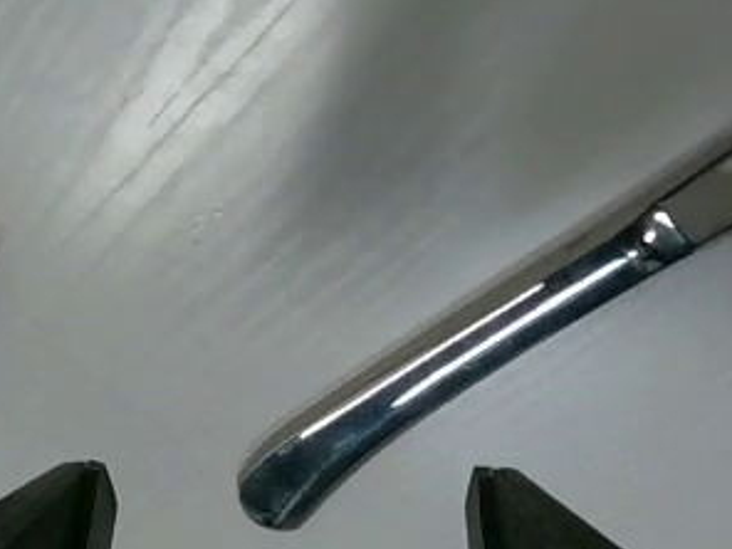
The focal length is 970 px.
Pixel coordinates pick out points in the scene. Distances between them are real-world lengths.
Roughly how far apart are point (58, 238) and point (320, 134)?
60mm

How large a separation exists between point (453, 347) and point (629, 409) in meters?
0.036

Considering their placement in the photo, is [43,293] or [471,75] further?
[43,293]

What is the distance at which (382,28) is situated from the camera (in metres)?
0.159

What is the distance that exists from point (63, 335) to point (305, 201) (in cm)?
6.6

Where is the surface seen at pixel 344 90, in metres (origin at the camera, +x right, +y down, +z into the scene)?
(-0.004, -0.030, 0.165)

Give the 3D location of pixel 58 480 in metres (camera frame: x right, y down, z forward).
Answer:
(-0.043, 0.029, 0.132)

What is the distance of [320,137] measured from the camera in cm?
17.1

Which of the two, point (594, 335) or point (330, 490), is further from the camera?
point (330, 490)

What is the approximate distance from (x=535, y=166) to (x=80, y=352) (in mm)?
105

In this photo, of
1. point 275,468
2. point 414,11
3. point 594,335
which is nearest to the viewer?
point 414,11

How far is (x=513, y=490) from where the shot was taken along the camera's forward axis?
0.131m

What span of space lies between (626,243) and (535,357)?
0.030 meters

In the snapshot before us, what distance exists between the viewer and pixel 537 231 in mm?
173

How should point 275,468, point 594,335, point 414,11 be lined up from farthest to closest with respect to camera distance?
point 275,468, point 594,335, point 414,11

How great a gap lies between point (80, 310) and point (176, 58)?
62 mm

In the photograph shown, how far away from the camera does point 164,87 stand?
17.1cm

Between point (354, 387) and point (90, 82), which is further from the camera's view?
point (354, 387)

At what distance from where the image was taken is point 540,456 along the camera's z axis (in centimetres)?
19.9

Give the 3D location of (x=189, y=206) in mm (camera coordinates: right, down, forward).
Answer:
(-33, -13, 183)

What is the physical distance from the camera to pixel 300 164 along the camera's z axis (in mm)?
174

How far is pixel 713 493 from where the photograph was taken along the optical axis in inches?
7.72

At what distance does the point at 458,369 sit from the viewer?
189 millimetres
